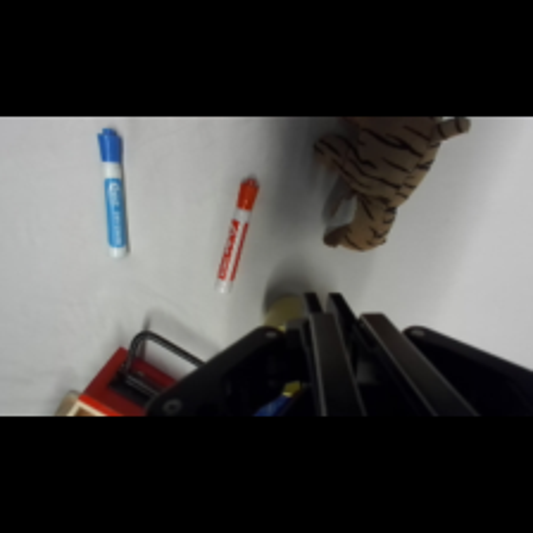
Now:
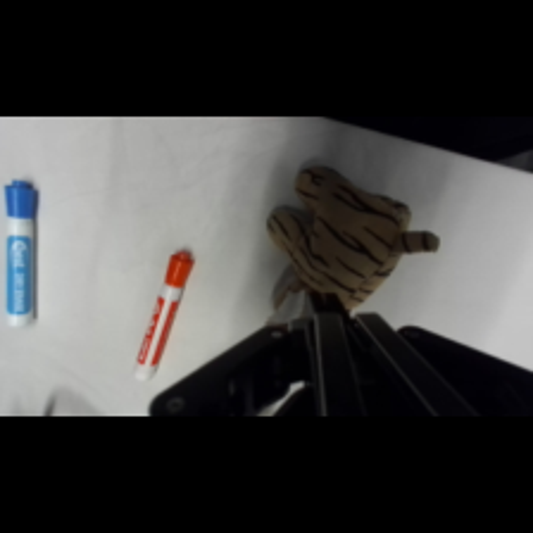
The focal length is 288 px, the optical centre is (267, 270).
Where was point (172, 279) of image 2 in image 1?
[243, 204]
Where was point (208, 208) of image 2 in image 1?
[267, 137]
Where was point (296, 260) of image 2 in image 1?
[346, 172]
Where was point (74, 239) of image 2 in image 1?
[156, 178]
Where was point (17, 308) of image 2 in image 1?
[117, 241]
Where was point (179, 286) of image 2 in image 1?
[249, 209]
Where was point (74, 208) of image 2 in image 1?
[154, 150]
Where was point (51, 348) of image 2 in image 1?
[143, 276]
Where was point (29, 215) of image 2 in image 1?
[117, 159]
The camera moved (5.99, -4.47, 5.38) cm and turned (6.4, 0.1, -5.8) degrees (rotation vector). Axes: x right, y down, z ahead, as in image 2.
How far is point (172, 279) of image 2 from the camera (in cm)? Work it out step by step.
Same point in image 1: (243, 204)
Lens distortion: small
Corrected for the turn = (243, 204) rotated by (-6.4, -0.1, 5.8) degrees = (248, 235)
Parallax in x = 248 - 172 = 76 px
Pixels from centre = 248 - 267 = -19 px
Depth = (focal length · move right - pixels from centre · move ahead) / parallax = (288 · 5.99 - (-19) · 5.38) / 76 = (1725.12 - (-102.22)) / 76 = 1827.34 / 76 = 24.0 cm
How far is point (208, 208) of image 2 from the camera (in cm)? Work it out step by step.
Same point in image 1: (267, 137)
Lens distortion: small
Corrected for the turn = (267, 137) rotated by (-6.4, -0.1, 5.8) degrees = (278, 175)
Parallax in x = 278 - 208 = 70 px
Pixels from centre = 278 - 267 = 11 px
Depth = (focal length · move right - pixels from centre · move ahead) / parallax = (288 · 5.99 - 11 · 5.38) / 70 = (1725.12 - 59.18) / 70 = 1665.94 / 70 = 23.8 cm
